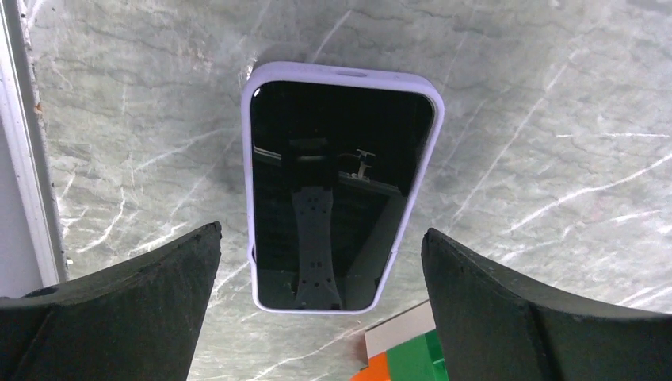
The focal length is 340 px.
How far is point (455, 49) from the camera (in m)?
0.126
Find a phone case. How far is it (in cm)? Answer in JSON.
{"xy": [311, 290], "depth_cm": 20.0}
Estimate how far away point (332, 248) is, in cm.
17.8
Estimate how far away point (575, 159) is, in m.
0.159
